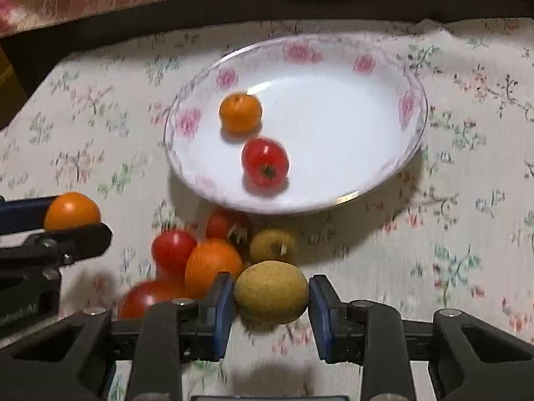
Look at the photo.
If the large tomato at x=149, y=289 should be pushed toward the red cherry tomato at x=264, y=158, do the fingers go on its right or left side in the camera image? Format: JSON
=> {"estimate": "left"}
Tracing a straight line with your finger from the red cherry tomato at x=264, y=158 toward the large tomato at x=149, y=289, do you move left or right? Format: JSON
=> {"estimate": "left"}
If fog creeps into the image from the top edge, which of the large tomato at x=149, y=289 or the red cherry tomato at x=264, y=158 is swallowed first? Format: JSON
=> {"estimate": "the red cherry tomato"}
